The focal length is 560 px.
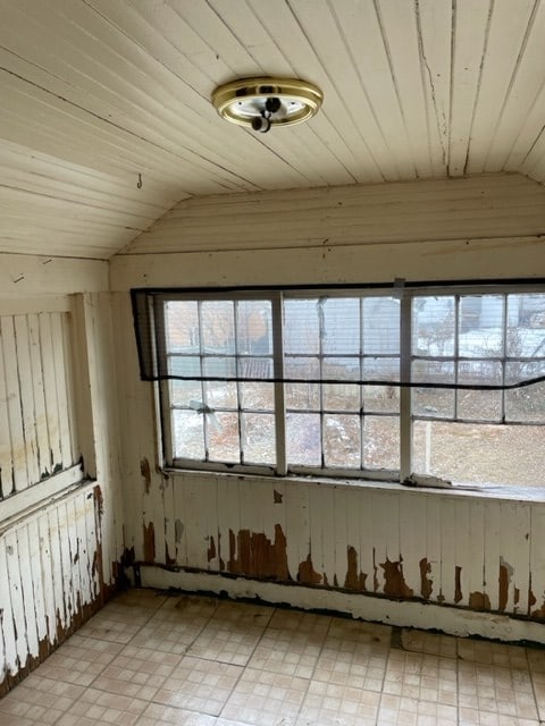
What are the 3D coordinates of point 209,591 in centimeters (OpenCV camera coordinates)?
(-39, 141, 343)

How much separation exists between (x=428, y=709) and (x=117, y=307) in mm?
2618

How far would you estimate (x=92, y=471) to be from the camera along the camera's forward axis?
10.7ft

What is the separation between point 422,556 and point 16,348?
236 centimetres

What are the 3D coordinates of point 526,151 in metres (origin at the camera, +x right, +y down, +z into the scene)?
(0.98, -0.82, 2.16)

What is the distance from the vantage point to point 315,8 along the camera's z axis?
3.43ft

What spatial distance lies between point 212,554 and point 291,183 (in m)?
2.19

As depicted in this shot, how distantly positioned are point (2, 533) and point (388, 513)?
1.93 m

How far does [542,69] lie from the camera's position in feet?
4.28

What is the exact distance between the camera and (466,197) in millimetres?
2672

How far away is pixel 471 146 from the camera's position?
2.13m

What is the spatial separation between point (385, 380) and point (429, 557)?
3.23 ft

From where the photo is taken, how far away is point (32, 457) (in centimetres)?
287

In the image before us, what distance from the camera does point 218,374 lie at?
3203mm

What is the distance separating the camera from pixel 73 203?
2.43m

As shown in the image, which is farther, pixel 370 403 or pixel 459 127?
pixel 370 403

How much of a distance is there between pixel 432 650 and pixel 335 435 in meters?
1.20

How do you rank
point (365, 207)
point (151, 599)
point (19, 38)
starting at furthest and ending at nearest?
point (151, 599), point (365, 207), point (19, 38)

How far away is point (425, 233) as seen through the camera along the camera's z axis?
9.06 ft

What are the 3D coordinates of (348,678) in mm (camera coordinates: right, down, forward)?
(361, 1511, 2666)

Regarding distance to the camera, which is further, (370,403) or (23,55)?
(370,403)

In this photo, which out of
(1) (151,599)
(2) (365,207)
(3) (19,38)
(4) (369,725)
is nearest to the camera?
(3) (19,38)

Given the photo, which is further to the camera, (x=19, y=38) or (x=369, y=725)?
(x=369, y=725)
